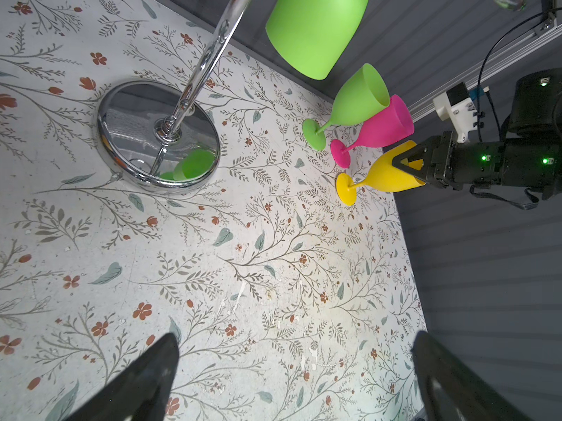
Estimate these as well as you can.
1. Which object lies further away from the lens, the spot at [96, 267] or the spot at [402, 41]?
the spot at [402, 41]
2. What is the depth value of the spot at [438, 285]? I need it in cm. A rough figure will do.
about 66 cm
3. What's the depth of the spot at [331, 323] in this frame? I need it in cm. A rough figure will do.
about 41 cm
